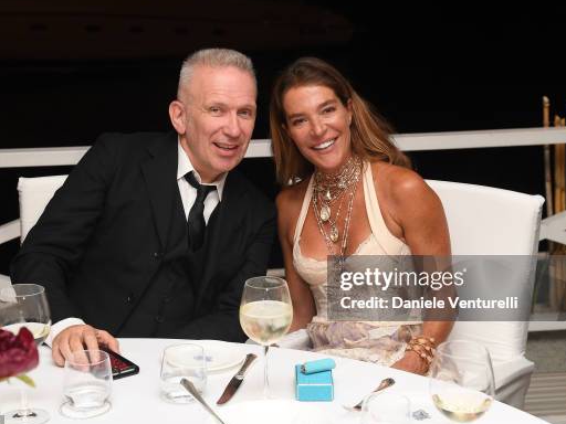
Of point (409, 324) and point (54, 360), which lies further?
point (409, 324)

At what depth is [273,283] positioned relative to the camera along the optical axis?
155 cm

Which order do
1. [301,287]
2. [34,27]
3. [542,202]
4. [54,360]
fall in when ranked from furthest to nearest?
[34,27], [301,287], [542,202], [54,360]

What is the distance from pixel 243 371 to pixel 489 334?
0.93 meters

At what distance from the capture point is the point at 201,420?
1362 millimetres

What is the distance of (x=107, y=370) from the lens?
1373mm

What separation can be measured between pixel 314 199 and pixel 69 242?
74 centimetres

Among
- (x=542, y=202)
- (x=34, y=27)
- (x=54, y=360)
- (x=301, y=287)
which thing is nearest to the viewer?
(x=54, y=360)

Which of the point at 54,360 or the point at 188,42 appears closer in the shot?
the point at 54,360

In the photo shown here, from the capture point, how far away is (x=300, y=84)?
7.73 ft

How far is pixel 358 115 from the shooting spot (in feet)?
7.99

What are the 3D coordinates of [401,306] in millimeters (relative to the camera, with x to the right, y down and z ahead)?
(348, 277, 2439)

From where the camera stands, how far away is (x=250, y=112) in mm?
2325

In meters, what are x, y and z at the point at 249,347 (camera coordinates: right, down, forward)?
(-0.07, 0.28, 1.69)

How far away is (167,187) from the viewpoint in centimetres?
237

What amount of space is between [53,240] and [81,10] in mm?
4159

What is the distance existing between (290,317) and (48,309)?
44 cm

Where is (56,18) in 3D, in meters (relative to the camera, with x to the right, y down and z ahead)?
(-1.68, -1.44, 6.14)

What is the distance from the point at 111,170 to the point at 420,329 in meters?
1.00

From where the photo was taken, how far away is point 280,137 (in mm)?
2520

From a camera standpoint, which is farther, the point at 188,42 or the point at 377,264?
the point at 188,42

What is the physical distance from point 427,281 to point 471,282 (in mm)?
145

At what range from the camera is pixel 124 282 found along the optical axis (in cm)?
237
